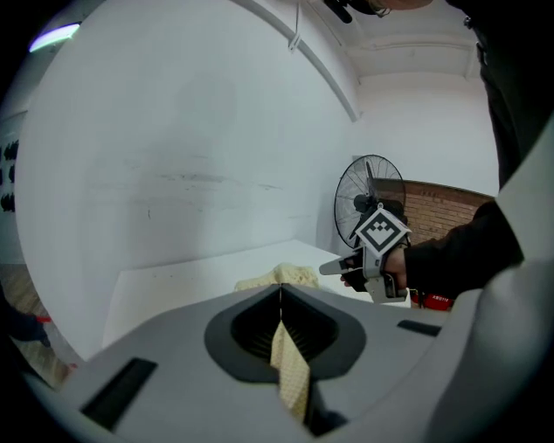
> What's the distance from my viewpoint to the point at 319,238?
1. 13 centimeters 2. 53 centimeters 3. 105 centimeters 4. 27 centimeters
3.
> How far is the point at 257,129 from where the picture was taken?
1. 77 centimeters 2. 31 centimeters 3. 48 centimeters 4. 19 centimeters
3.
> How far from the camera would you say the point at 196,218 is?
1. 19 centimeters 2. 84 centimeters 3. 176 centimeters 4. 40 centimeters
4.
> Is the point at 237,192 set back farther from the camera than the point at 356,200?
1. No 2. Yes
1.
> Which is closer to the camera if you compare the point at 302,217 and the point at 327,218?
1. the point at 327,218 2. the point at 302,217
2.
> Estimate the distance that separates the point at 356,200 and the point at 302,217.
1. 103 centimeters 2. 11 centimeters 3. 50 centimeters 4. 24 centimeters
3.
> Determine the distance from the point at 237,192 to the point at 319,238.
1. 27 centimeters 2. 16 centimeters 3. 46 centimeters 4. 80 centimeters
4.
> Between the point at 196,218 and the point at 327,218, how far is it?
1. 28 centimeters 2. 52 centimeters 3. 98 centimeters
3.
